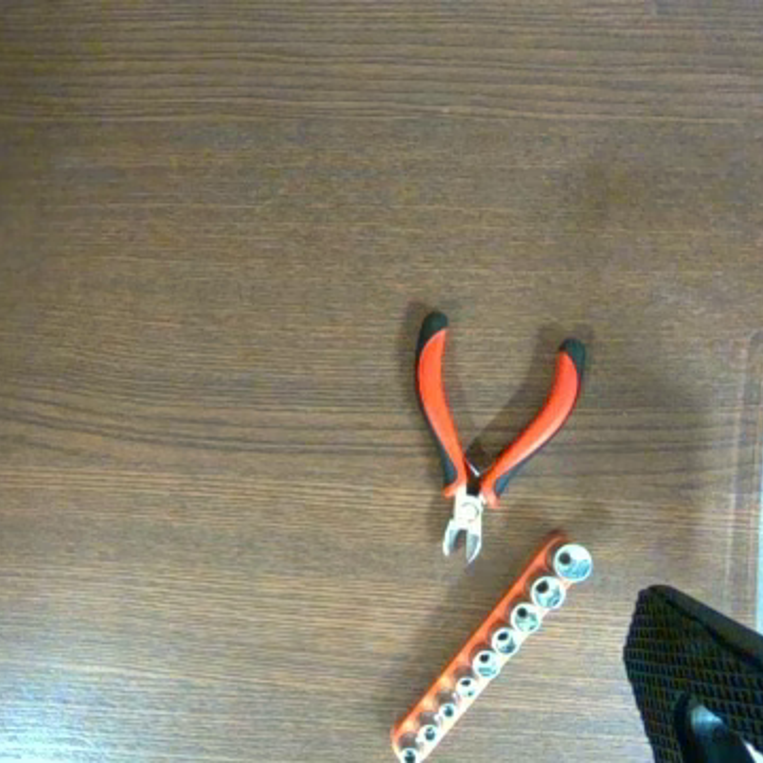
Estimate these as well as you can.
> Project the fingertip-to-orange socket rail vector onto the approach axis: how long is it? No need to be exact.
17cm from the fingertips.
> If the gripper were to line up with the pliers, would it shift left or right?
For the pliers, it's right.
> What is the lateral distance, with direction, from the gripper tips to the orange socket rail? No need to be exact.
Around 11cm right.
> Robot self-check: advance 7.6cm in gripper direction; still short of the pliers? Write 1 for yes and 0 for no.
1
